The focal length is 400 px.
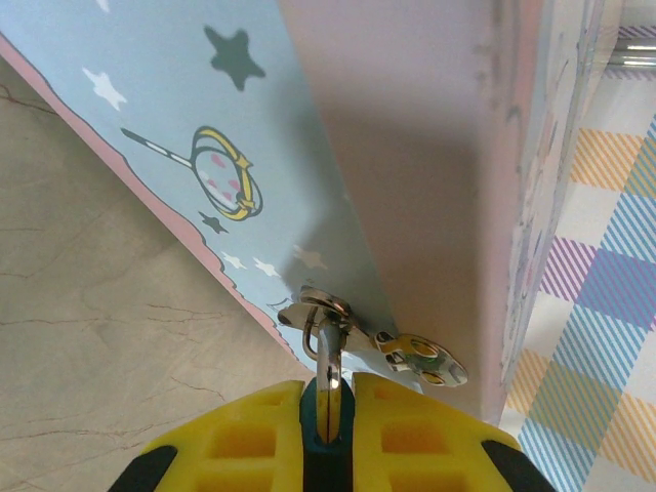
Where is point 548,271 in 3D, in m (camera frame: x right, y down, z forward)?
(0.340, 0.036, 0.599)

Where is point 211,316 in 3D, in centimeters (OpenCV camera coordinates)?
(-4.0, 2.5, 14.4)

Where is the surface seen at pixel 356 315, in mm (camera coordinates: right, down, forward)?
(8, 15, 90)

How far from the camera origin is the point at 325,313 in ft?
0.290

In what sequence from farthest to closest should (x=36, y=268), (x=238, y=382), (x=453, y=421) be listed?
1. (x=238, y=382)
2. (x=36, y=268)
3. (x=453, y=421)

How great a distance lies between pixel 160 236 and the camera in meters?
0.118

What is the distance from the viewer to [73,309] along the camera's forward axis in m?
0.105

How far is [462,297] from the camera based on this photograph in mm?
65

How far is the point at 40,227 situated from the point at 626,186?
27.80 inches

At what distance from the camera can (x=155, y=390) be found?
0.135 metres

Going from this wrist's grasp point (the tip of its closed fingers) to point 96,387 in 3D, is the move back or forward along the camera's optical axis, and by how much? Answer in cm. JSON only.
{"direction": "forward", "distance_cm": 2.5}

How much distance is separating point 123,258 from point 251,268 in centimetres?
3.8

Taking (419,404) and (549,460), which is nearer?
(419,404)

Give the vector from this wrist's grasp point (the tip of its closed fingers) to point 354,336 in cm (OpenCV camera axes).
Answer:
(0.7, -1.4, 0.3)

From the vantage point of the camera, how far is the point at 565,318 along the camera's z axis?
57.4 centimetres

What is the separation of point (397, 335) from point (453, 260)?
0.033m

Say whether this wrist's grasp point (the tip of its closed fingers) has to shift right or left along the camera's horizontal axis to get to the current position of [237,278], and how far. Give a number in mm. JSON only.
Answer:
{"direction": "left", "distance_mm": 25}

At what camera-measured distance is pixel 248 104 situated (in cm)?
5.4

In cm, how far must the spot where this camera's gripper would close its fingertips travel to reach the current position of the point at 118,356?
6.8

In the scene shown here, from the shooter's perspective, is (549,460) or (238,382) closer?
(238,382)

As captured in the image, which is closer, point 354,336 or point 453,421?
point 453,421

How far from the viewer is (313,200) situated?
65 millimetres

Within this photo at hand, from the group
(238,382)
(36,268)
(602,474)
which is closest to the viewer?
(36,268)

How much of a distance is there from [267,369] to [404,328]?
0.368 ft

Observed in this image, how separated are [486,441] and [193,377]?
4.45 inches

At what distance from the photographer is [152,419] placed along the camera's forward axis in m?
0.138
